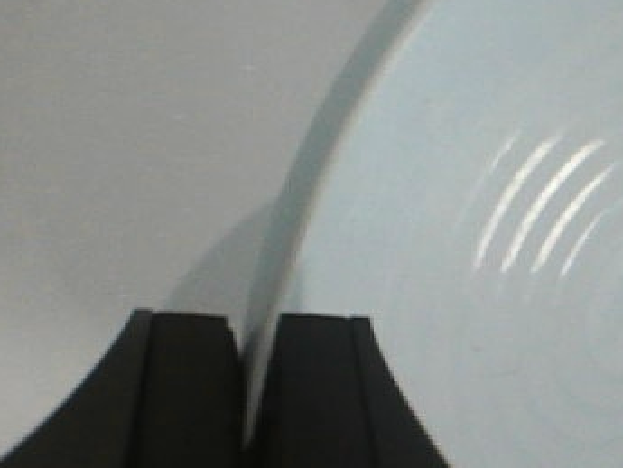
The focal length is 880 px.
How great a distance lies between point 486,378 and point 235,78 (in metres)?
0.113

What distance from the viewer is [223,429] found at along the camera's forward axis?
90mm

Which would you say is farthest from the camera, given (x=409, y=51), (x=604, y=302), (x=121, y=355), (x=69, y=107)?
(x=69, y=107)

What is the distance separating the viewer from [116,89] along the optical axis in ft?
0.712

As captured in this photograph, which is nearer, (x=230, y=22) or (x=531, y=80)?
(x=531, y=80)

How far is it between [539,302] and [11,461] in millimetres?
99

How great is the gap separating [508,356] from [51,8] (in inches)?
5.18

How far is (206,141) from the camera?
0.231 metres

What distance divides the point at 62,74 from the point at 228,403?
13.8 cm

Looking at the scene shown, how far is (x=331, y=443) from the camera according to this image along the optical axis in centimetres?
8.9

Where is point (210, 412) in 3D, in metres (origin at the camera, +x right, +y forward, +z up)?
(-0.011, 0.093, -0.019)

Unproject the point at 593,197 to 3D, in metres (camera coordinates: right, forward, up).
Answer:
(0.047, 0.152, 0.006)

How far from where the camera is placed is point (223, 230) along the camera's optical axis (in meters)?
0.238

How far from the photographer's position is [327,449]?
88 mm

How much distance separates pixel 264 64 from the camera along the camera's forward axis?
23.5 cm

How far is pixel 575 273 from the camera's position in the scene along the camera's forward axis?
0.156 meters

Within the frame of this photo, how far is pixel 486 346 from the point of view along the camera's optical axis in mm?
152

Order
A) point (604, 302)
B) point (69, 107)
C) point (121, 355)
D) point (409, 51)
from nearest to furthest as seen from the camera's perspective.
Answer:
point (121, 355) < point (409, 51) < point (604, 302) < point (69, 107)

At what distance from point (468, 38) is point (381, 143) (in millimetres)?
20

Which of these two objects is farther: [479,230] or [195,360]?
[479,230]

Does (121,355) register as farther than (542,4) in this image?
No

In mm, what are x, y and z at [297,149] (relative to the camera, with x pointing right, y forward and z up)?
(-4, 243, 23)
